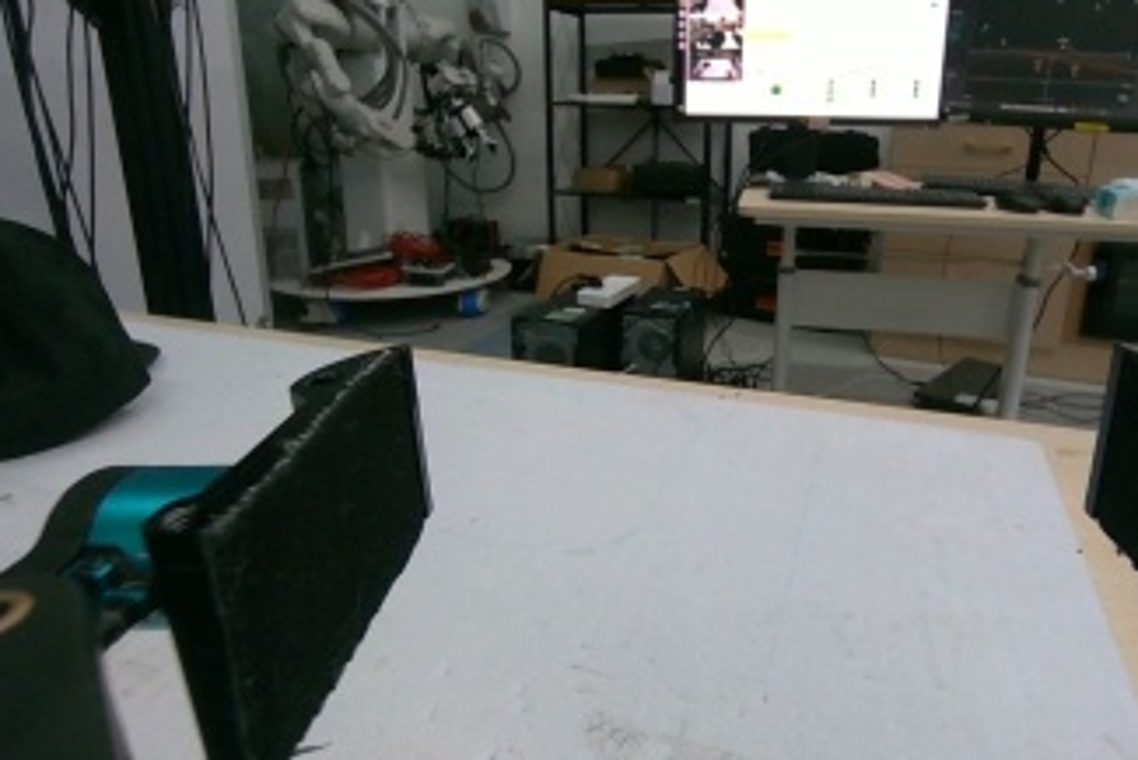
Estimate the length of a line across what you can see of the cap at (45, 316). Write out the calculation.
True span ≈ 12.2 cm
Edge pixels: (45, 236), (45, 450)
Span in pixels = 450 − 236 = 214 px
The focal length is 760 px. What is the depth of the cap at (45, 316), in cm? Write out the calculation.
Distance from the camera = focal length × true span ÷ span in pixels = 760 × 12.2 ÷ 214 = 43.3 cm
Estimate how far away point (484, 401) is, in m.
0.499
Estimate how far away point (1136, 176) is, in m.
2.260
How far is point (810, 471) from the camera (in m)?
0.414
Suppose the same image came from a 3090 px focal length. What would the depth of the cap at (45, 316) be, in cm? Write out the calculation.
Distance from the camera = focal length × true span ÷ span in pixels = 3090 × 12.2 ÷ 214 = 176.2 cm
